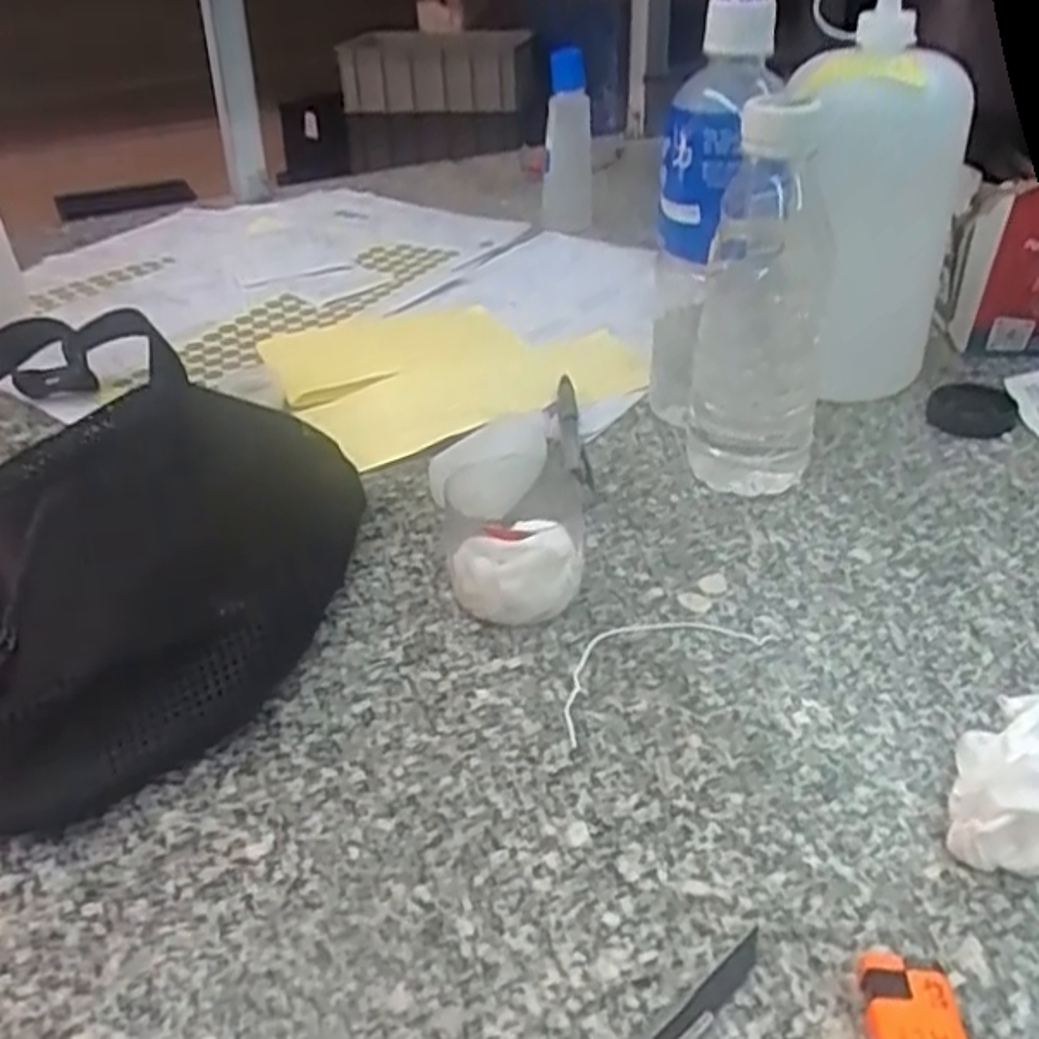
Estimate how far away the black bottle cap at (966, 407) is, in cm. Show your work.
Edges: (925, 405), (1018, 416)
Real size ≈ 5.0 cm
Apparent size = √((1018 - 925)² + (416 - 405)²) = 94 px
Focal length ≈ 1000 px
Distance from the camera = focal length × real size / apparent size = 1000 × 5.0 / 94 = 53.2 cm
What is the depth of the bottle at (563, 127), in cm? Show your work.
Edges: (566, 46), (566, 231)
Real size ≈ 14.8 cm
Apparent size = 231 - 46 = 185 px
Distance from the camera = focal length × real size / apparent size = 1000 × 14.8 / 185 = 80.0 cm
